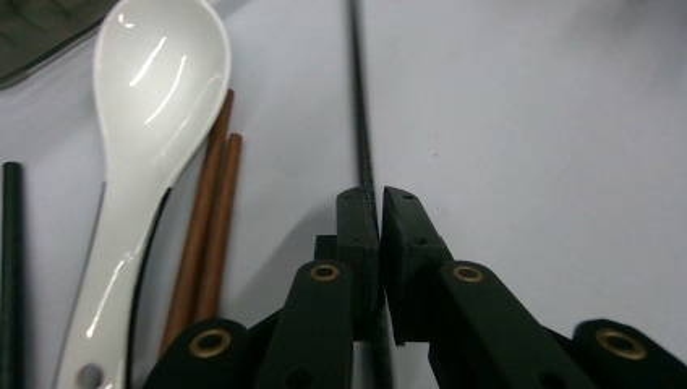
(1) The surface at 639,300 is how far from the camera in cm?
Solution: 11.6 cm.
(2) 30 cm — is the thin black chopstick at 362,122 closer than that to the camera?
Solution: Yes.
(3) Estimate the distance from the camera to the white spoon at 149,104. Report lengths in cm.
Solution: 10.9 cm.
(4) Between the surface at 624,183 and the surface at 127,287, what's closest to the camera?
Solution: The surface at 127,287.
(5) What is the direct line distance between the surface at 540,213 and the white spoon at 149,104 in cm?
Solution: 13.6 cm.
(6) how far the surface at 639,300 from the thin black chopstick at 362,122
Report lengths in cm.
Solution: 11.2 cm.
